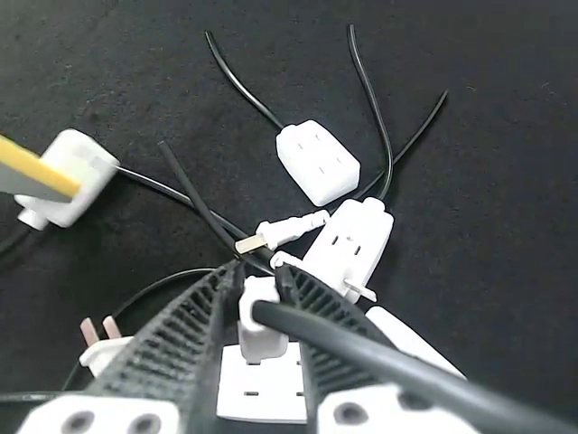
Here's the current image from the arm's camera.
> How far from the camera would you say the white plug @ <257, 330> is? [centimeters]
The camera is 12 centimeters from the white plug @ <257, 330>.
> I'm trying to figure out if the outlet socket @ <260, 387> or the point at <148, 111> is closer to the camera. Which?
The outlet socket @ <260, 387> is nearer the lens.
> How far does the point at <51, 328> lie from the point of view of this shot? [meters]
Maybe 0.20 meters.
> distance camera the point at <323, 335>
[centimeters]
9 centimeters or so.
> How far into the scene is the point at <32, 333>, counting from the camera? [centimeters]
20 centimeters, roughly.
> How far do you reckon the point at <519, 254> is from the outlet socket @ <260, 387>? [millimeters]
My estimate is 148 millimeters.
